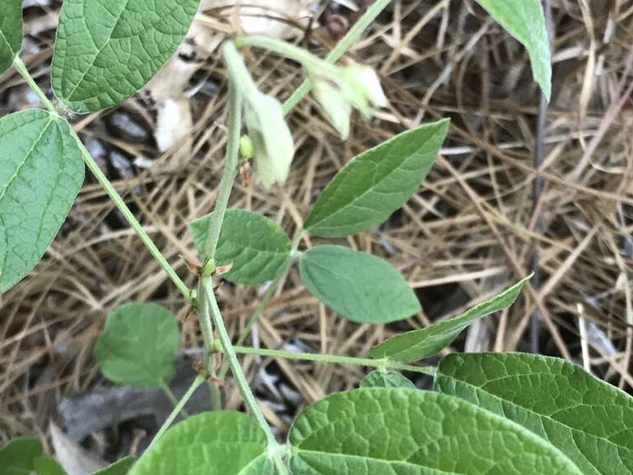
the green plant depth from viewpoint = 18.4 cm
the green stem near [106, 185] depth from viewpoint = 21.4 cm
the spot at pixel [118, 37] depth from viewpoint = 21.6 cm
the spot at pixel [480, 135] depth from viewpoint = 35.0 cm
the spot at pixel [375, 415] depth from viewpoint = 18.1 cm
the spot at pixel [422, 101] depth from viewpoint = 34.5 cm
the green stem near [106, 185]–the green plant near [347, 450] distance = 6.6 cm
